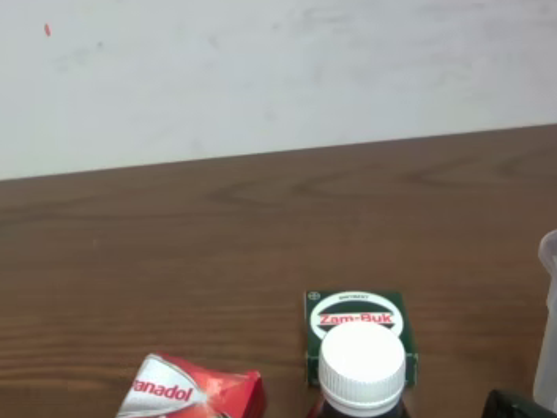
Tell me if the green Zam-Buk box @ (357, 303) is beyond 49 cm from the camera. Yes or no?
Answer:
No
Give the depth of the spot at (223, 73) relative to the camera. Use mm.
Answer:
569 mm
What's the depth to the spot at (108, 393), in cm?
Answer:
31.1 cm
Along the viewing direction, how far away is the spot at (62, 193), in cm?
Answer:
57.0 cm
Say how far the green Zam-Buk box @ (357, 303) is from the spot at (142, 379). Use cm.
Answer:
14.3 cm
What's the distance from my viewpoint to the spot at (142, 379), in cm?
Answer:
27.2 cm
